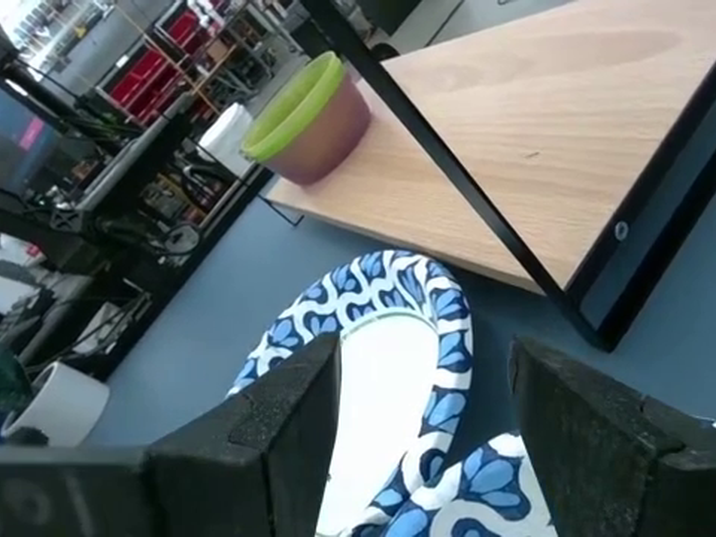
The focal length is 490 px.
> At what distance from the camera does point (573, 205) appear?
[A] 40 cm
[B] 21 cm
[B] 21 cm
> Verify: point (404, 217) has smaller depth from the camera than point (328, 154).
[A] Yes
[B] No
[A] Yes
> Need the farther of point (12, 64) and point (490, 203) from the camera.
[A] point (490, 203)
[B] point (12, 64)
[B] point (12, 64)
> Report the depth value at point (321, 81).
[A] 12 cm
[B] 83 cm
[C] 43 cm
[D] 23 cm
[C] 43 cm
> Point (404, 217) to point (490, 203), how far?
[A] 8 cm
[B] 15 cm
[B] 15 cm
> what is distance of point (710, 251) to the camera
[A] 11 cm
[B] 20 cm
[B] 20 cm
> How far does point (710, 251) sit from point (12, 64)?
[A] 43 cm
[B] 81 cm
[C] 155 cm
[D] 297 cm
[C] 155 cm
